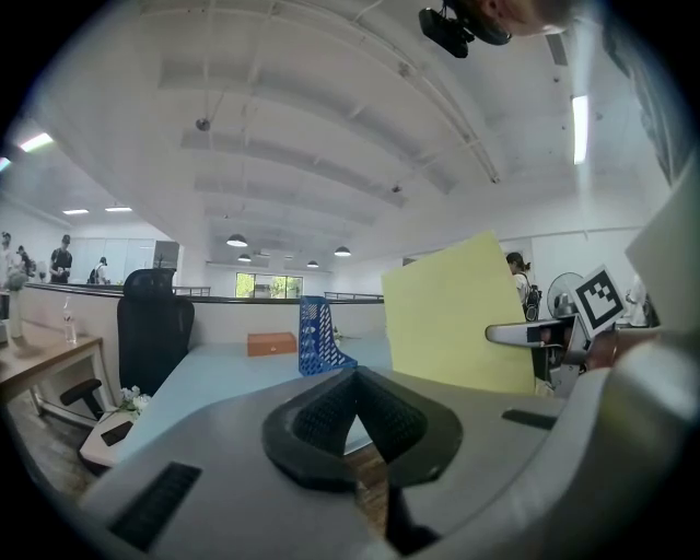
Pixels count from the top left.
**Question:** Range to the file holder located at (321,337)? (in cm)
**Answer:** Roughly 62.6 centimeters

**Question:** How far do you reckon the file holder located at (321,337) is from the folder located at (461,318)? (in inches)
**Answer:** Roughly 20.6 inches

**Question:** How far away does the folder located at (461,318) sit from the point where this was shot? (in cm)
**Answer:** Roughly 21.7 centimeters

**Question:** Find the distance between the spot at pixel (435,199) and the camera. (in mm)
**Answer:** Roughly 3579 millimeters

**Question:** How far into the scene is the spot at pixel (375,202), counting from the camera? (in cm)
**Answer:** Roughly 433.3 centimeters

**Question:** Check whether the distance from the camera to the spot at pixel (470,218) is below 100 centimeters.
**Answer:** No

